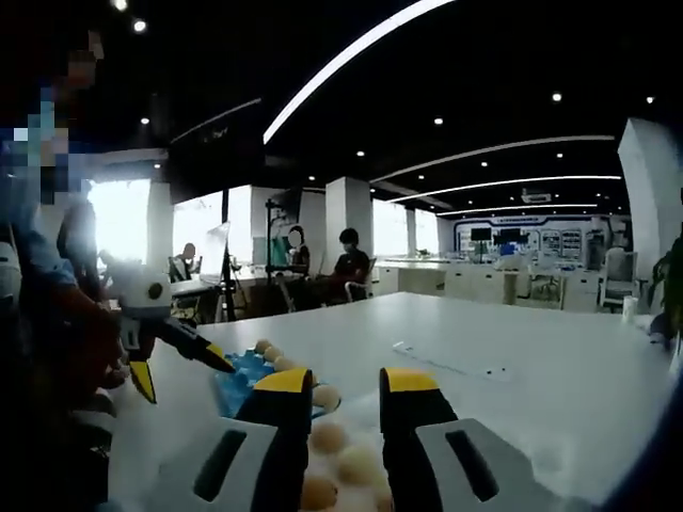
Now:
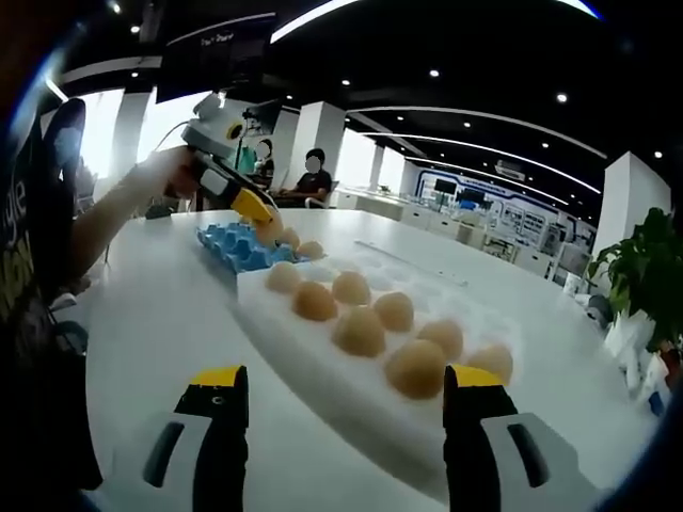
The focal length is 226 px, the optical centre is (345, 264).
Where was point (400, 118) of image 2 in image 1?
[421, 177]
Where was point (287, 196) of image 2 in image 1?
[327, 282]
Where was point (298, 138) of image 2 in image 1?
[328, 218]
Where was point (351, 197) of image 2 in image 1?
[392, 271]
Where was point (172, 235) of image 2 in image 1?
hidden
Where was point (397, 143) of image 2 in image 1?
[425, 202]
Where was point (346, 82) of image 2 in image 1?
[361, 153]
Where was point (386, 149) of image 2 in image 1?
[417, 211]
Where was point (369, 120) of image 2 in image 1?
[393, 185]
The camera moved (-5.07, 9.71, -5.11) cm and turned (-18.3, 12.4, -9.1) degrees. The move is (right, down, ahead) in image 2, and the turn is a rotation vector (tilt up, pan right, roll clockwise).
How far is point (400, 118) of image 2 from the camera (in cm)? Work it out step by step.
Same point in image 1: (421, 177)
Lens distortion: too large to triangulate
Depth: about 446.5 cm
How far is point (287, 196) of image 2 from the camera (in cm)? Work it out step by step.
Same point in image 1: (327, 282)
Lens distortion: small
Without the rotation = (327, 282) rotated by (18.3, -12.4, 9.1) degrees = (278, 200)
Parallax in x = 278 - 287 = -9 px, too small to triangulate
Depth: about 221.9 cm
